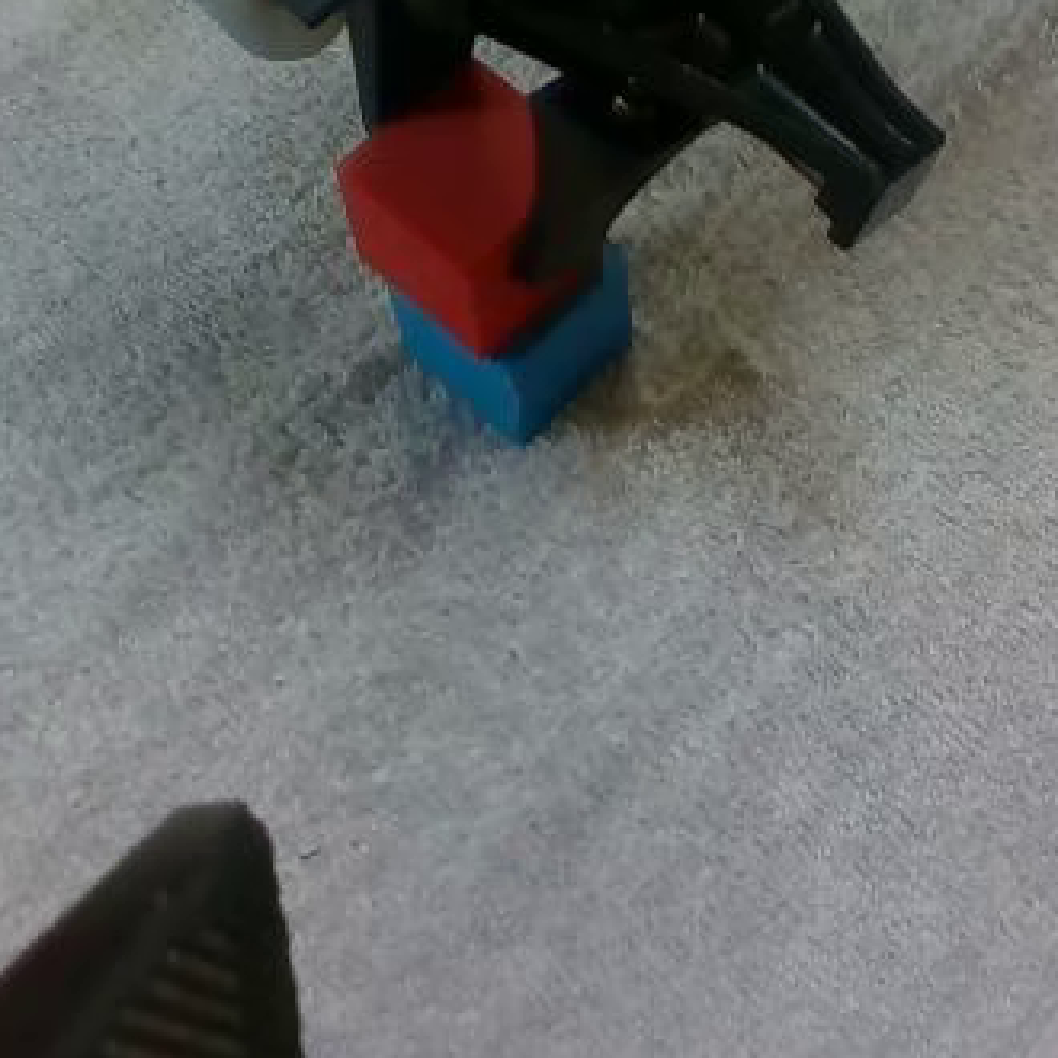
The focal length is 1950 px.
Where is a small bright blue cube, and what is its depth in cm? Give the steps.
Pixel: (517, 367)
Edge pixels: (428, 374), (628, 331)
Span in the image = sqrt((628 - 428)^2 + (374 - 331)^2) = 205 px
Real span ≈ 4.7 cm
Depth = focal length * real span / span in the image = 1950 * 4.7 / 205 = 44.7 cm
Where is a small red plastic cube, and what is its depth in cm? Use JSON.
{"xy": [440, 203], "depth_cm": 37.2}
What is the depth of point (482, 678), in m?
0.42
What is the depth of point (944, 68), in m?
0.49
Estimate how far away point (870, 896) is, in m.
0.39
